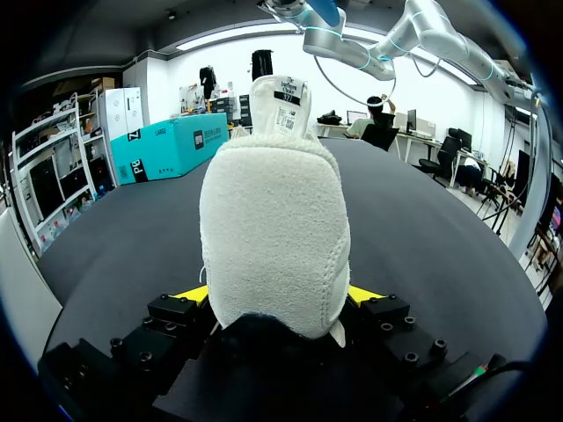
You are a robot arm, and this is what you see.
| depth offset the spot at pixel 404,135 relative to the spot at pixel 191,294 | 7ft |
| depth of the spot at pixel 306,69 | 8ft |
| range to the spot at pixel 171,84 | 8ft |
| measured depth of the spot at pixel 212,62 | 8ft |
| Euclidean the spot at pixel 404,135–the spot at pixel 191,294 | 11ft |
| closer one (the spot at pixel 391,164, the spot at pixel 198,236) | the spot at pixel 198,236 |
